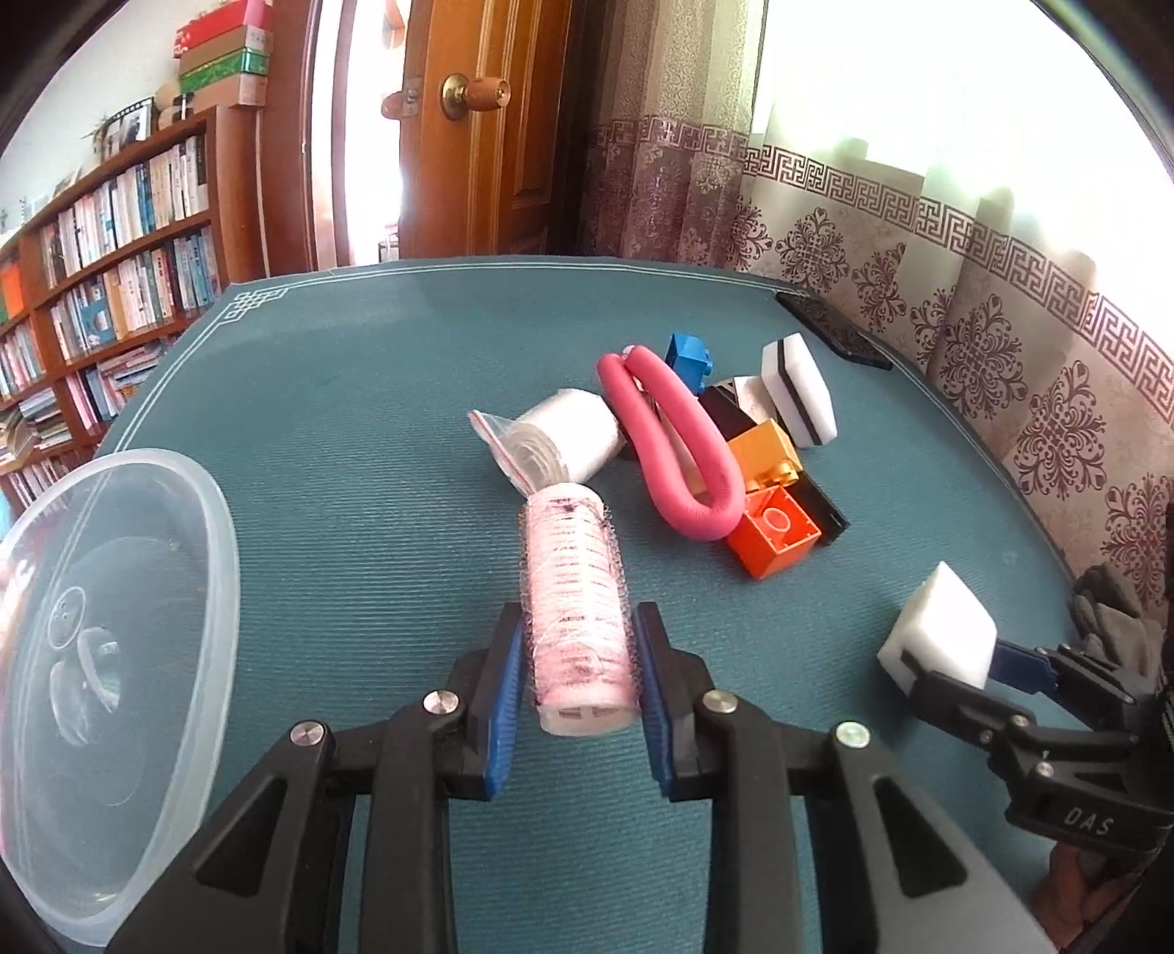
Any idea how wide the pink hair roller near 703,521 is?
3.4 centimetres
the depth at the pink hair roller near 703,521?
16.5 centimetres
what is distance between the sponge near 943,627 and the pink hair roller near 703,521
10.7 centimetres
